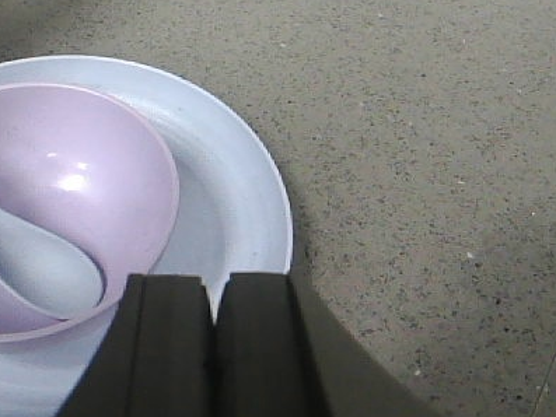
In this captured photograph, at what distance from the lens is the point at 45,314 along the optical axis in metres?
0.313

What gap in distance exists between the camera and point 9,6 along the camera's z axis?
45.6 cm

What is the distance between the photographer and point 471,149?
437 millimetres

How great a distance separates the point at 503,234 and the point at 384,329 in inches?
3.83

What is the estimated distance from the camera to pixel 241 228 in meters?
0.361

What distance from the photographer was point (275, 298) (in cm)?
10.6

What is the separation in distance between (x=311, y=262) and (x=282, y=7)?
0.702 ft

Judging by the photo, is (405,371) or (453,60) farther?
(453,60)

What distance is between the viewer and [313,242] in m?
0.377

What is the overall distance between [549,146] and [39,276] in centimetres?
31.4

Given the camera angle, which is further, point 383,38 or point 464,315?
point 383,38

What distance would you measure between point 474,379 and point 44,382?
19.7 cm

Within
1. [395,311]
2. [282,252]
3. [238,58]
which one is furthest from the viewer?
[238,58]

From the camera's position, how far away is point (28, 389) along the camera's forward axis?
0.301 meters

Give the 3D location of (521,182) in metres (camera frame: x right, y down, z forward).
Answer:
(0.142, -0.016, 0.427)

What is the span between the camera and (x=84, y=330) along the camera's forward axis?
0.917 ft

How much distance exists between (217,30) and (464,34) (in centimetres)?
17.7

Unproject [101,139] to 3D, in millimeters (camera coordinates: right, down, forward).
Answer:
(-89, -35, 344)

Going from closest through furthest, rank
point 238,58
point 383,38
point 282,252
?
point 282,252 → point 238,58 → point 383,38

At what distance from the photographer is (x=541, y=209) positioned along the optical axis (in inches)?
16.43

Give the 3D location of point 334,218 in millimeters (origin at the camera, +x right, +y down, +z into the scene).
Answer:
(30, 5, 388)

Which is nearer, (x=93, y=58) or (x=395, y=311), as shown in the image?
(x=395, y=311)

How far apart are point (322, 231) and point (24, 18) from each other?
9.85 inches
